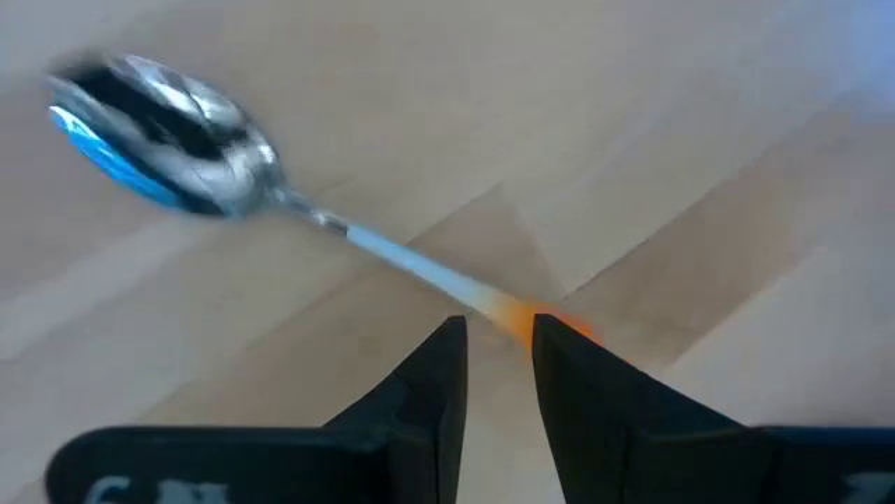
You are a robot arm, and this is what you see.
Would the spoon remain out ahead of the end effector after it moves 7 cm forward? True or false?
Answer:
False
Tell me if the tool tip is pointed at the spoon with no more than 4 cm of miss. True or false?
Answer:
False
